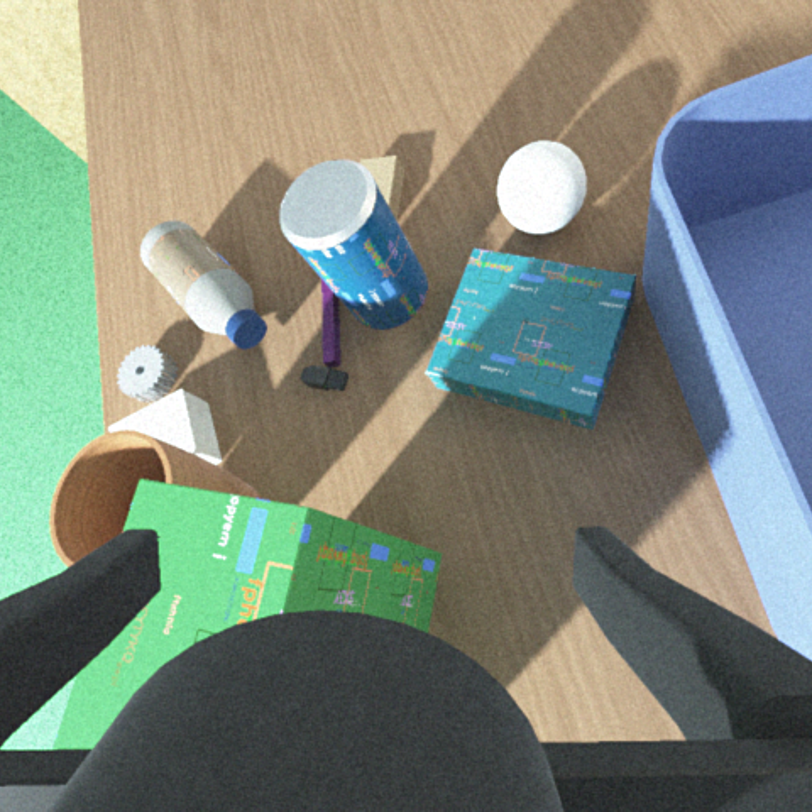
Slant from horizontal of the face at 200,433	89°
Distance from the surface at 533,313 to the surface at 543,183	8.8 centimetres
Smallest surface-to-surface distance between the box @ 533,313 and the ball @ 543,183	2.5 centimetres
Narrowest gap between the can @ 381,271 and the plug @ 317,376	4.1 centimetres
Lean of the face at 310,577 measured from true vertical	0°
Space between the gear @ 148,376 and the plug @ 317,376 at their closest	12.7 centimetres
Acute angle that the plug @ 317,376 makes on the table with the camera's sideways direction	16°
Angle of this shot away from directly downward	26°
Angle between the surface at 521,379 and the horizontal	0°
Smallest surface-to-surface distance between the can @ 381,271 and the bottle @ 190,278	6.7 centimetres
